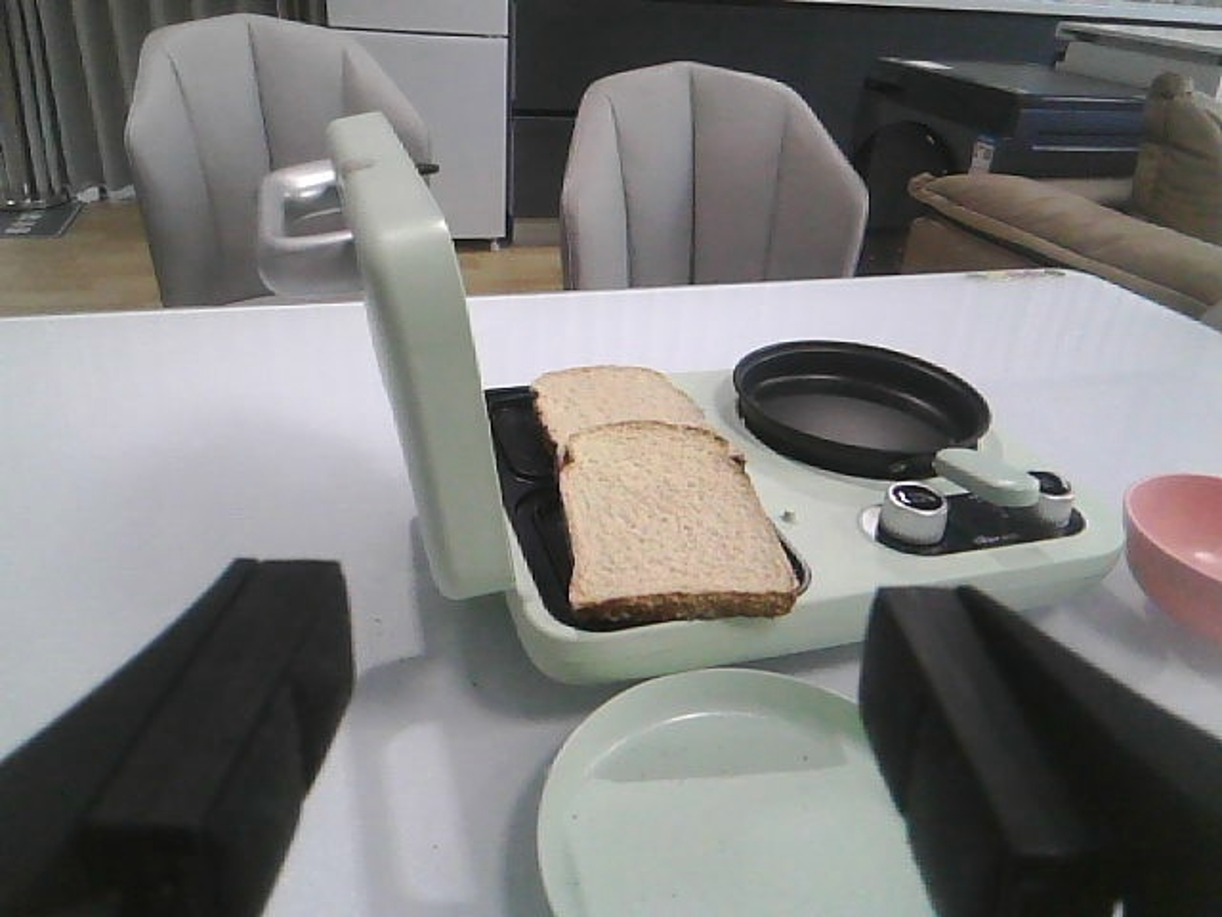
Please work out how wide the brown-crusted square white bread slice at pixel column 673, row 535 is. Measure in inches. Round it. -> 4
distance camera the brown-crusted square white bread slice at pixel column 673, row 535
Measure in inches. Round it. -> 18
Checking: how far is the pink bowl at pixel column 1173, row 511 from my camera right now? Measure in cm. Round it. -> 58
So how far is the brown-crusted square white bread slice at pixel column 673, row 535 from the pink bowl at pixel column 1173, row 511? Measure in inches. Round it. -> 13
